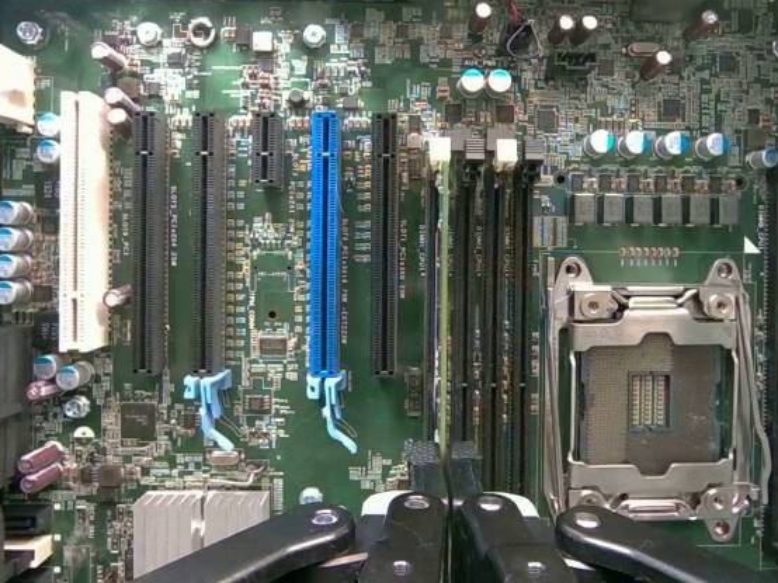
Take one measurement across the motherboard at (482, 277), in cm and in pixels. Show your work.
Real size ≈ 27.1 cm
Endpoints: (3, 288), (767, 271)
Apparent size = √((767 − 3)² + (288 − 271)²) = 764 px
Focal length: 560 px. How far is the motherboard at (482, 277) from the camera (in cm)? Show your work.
Distance from the camera = focal length × real size / apparent size = 560 × 27.1 / 764 = 19.9 cm
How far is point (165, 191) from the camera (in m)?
0.194
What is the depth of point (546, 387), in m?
0.198
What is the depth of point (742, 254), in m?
0.203
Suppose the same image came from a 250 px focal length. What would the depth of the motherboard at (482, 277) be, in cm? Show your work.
Distance from the camera = focal length × real size / apparent size = 250 × 27.1 / 764 = 8.9 cm
